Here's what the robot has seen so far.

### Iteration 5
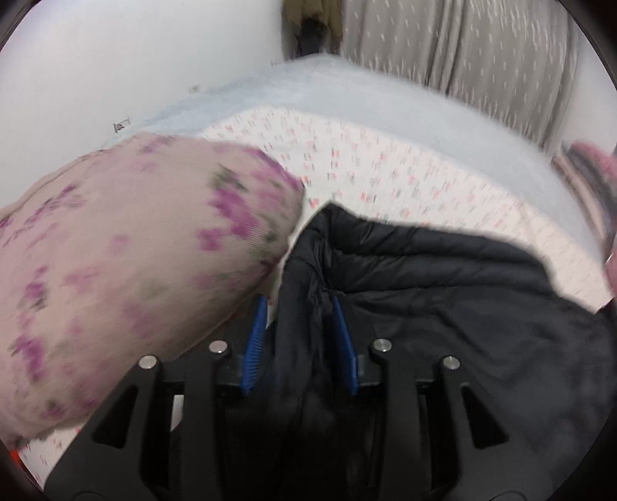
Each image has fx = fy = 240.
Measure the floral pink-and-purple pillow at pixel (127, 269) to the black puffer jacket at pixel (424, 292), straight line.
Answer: 19.6 centimeters.
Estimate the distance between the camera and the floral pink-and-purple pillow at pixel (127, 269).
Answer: 9.1 centimeters.
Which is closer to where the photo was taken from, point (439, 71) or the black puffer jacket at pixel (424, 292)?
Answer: The black puffer jacket at pixel (424, 292).
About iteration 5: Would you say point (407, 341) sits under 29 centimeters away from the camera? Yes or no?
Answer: Yes.
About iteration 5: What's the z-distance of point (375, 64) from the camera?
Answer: 144.5 centimeters.

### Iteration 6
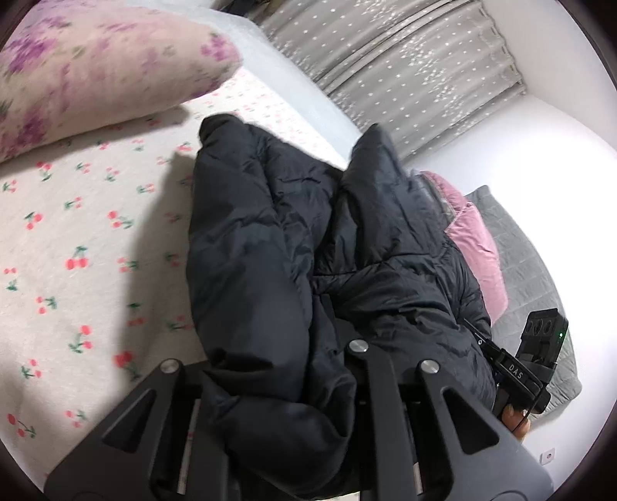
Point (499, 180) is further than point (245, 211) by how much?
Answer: 132.2 centimeters.
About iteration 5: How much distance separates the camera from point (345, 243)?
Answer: 17.0 centimeters.
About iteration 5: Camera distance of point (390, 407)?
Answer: 4.8 centimeters.
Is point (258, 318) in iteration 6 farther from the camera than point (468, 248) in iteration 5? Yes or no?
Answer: No.
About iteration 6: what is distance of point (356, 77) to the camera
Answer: 166.7 centimeters.
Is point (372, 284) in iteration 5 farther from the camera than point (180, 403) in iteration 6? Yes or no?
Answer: Yes.
